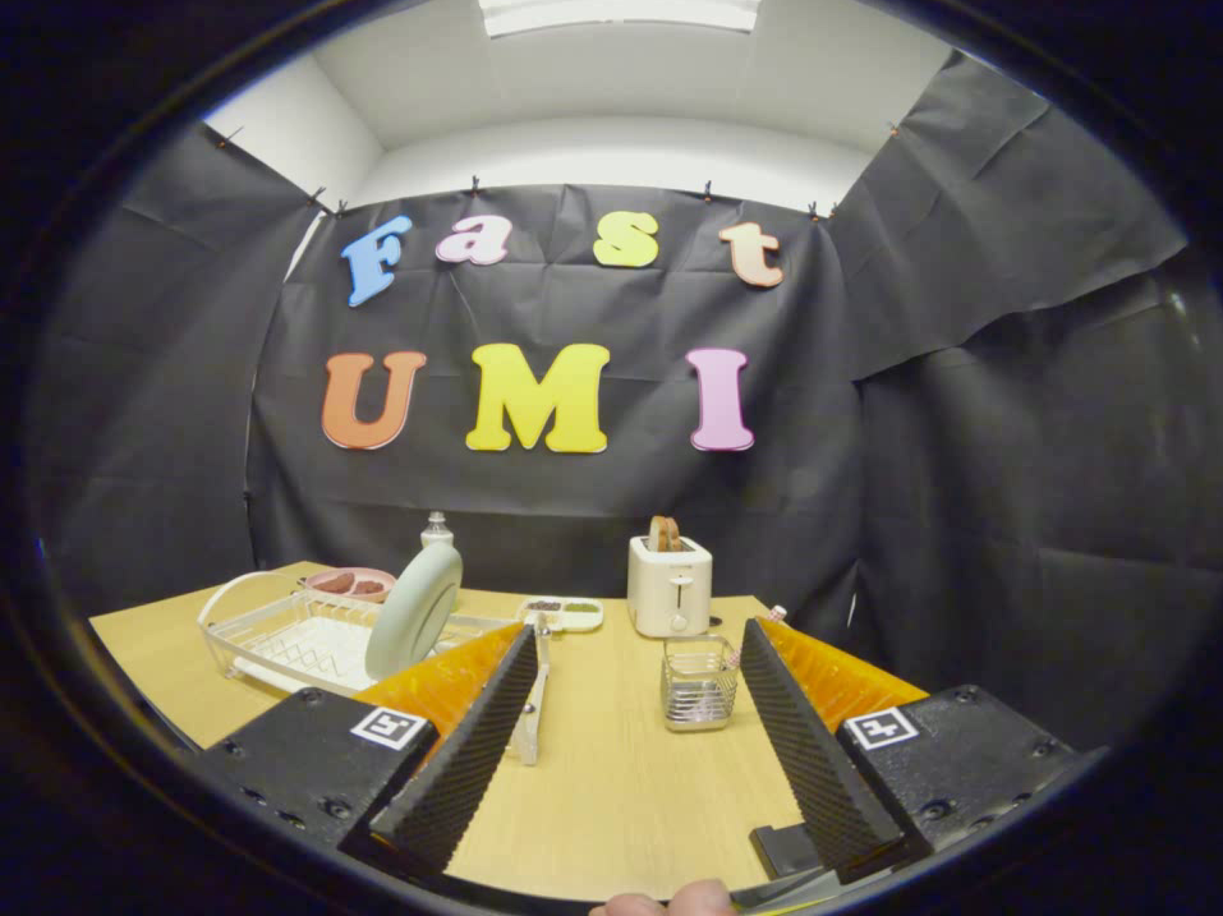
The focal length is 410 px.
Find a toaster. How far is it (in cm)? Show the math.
Position in the image: (671, 585)
Edge pixels: (628, 587), (711, 587)
Size in the image = 711 - 628 = 83 px
Real size: about 13.4 cm
Depth = focal length * real size / size in the image = 410 * 13.4 / 83 = 66.2 cm
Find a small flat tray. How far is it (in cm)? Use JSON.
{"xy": [564, 615], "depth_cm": 68.2}
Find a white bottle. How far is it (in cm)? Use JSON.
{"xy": [436, 530], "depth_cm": 66.5}
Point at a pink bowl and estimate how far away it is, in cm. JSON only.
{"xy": [363, 585], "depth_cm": 66.3}
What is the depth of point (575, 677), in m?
0.446
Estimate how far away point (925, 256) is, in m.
0.670
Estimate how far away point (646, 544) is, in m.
0.773
